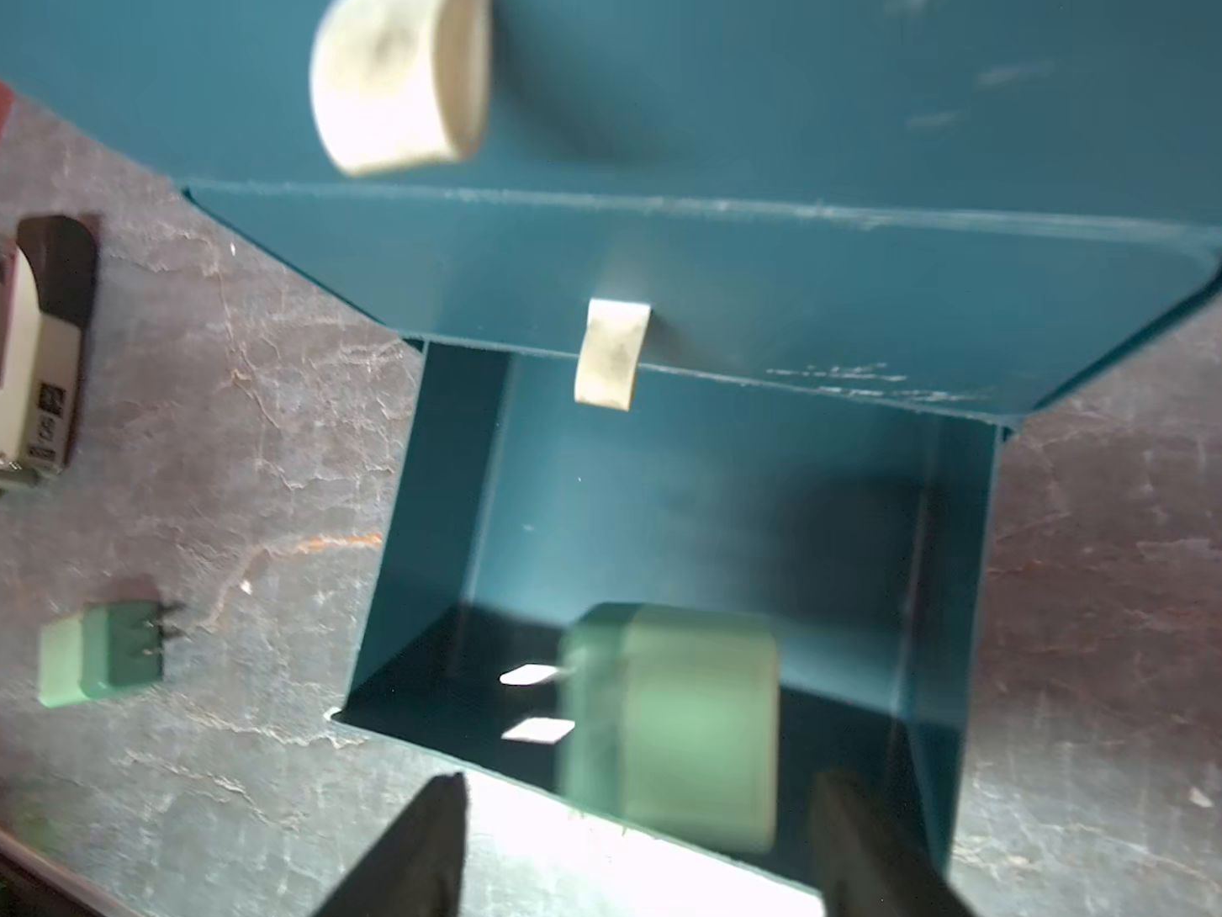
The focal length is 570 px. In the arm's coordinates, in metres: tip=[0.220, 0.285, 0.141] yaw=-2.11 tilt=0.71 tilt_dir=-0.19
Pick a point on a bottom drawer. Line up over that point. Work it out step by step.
Bottom drawer: at (796, 508)
Going straight down, the gripper lands at: (731, 698)
Gap right in the picture ~ 0.028 m
Gap up in the picture ~ 0.067 m
Picture right, in the arm's axes = (cos(yaw), sin(yaw)) = (cos(-2.11), sin(-2.11)) = (-0.513, -0.858)
Picture up, in the arm's axes = (-sin(yaw), cos(yaw)) = (0.858, -0.513)
Move = gap right * picture right + gap up * picture up = 0.028 * (-0.513, -0.858) + 0.067 * (0.858, -0.513) = (0.043, -0.058) m
New position = tip + move = (0.220, 0.285) + (0.043, -0.058) = (0.263, 0.227) m
Distance to move = sqrt(0.043**2 + (-0.058)**2) = 0.072 m
Already lined up (within 0.02 m)? 0.072 >= 0.02, so no
